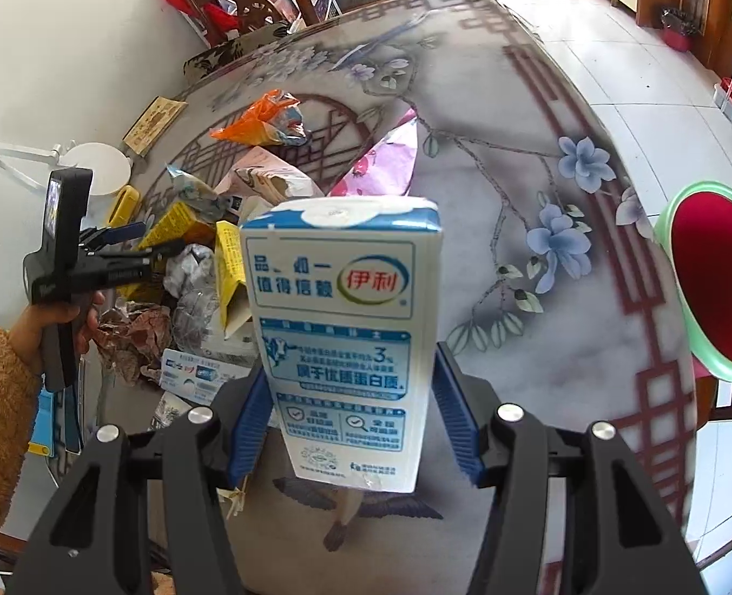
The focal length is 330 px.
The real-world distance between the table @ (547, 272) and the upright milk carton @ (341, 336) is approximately 0.198 m.
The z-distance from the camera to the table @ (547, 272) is 0.221 m.
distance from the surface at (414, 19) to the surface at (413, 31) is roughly 0.049 m
